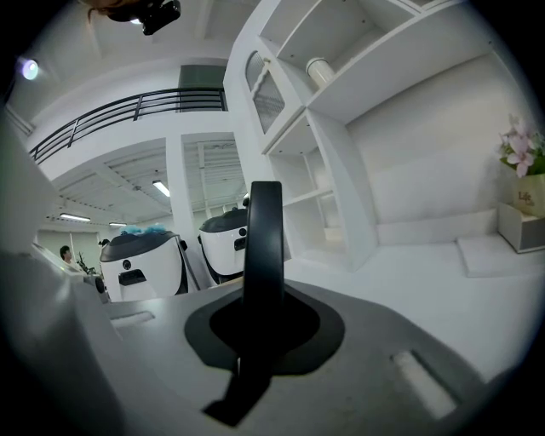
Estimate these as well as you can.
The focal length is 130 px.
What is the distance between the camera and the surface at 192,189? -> 3586 mm.
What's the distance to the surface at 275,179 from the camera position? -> 542 mm.
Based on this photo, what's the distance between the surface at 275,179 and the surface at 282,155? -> 137 mm.
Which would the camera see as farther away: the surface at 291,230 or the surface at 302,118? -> The surface at 291,230.
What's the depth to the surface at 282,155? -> 574 mm.
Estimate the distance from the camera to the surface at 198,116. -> 1488 mm.
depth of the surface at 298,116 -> 341 mm.
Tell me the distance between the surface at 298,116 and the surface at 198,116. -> 2003 mm.
